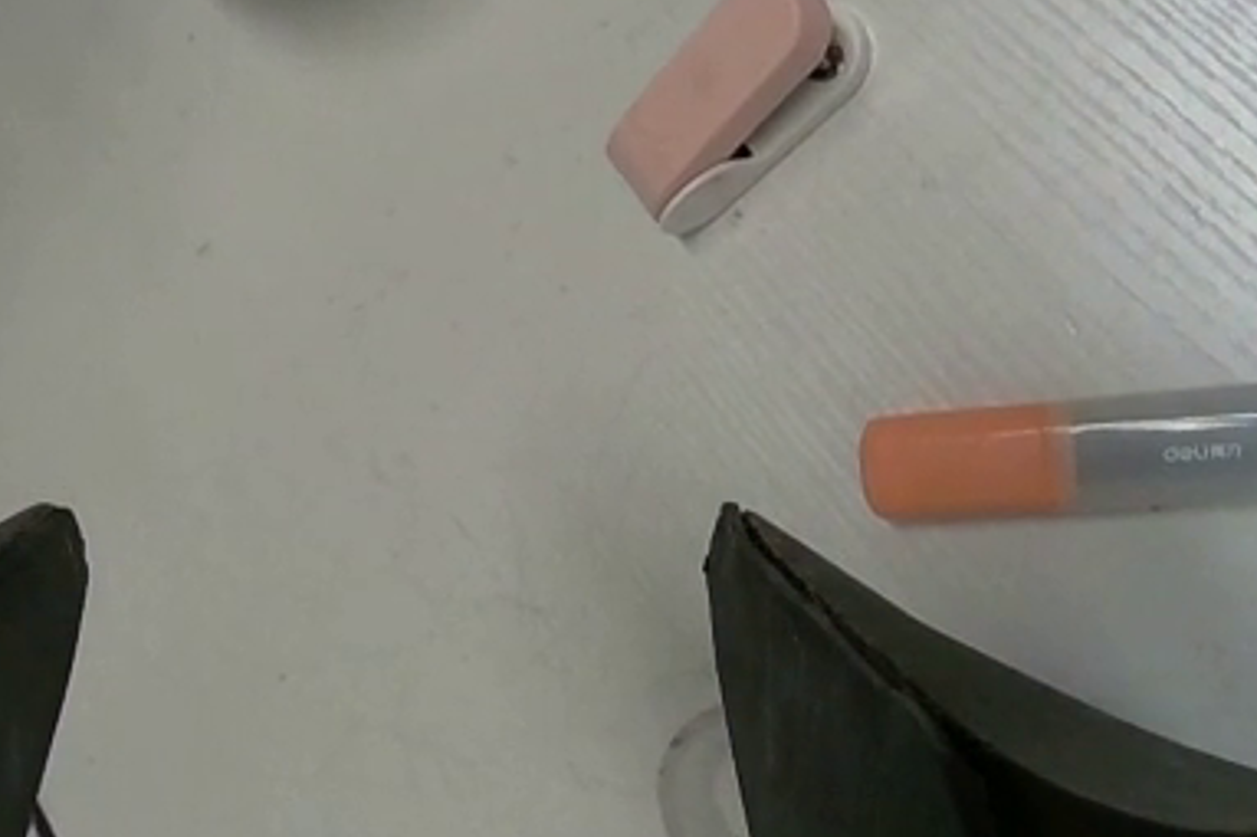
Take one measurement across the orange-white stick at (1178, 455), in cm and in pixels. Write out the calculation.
True size ≈ 2.5 cm
Edge pixels: (1174, 392), (1182, 510)
Size in pixels = √((1182 - 1174)² + (510 - 392)²) = 118 px
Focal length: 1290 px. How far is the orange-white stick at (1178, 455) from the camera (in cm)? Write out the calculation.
Distance = focal length · true size / size in pixels = 1290 · 2.5 / 118 = 27.3 cm
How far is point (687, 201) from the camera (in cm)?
31.3
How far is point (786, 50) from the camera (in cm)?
28.0
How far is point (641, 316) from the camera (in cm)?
34.4
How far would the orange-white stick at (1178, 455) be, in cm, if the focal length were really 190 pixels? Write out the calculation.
Distance = focal length · true size / size in pixels = 190 · 2.5 / 118 = 4.0 cm
